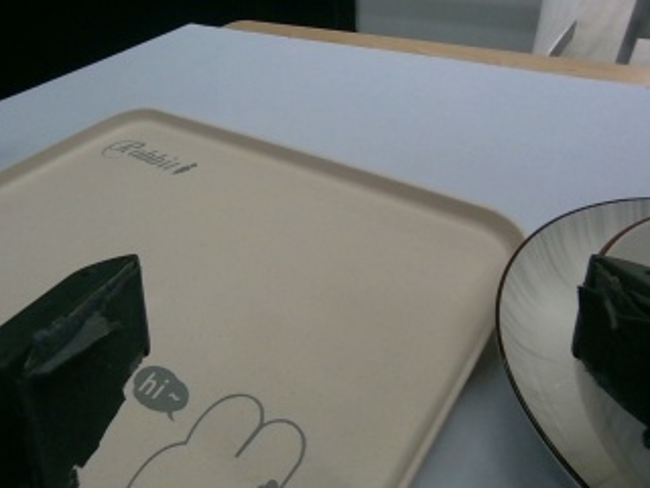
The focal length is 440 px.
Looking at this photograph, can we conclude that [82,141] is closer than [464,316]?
No

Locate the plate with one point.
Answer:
(549, 295)

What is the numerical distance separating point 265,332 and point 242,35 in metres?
0.495

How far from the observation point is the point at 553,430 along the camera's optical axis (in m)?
0.144

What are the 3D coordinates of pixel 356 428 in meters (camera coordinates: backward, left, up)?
(-0.177, -0.013, -0.074)

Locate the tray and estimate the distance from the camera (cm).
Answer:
(297, 265), 25.0 cm

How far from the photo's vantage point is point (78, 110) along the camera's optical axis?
0.451 m

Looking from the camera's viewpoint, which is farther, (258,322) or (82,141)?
(82,141)

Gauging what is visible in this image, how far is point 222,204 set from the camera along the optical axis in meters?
0.300

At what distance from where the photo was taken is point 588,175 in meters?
0.287

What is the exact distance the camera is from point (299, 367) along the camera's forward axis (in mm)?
201

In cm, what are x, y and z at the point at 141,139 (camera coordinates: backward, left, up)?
(-38.5, 16.2, 9.2)

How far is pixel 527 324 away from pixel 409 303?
0.055m

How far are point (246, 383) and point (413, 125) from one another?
25.3cm

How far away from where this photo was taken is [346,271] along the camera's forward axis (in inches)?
9.55

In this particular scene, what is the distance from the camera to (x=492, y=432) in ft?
0.575

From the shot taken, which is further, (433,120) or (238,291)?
(433,120)

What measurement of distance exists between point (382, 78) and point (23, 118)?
0.370m

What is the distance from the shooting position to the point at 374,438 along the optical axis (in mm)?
173
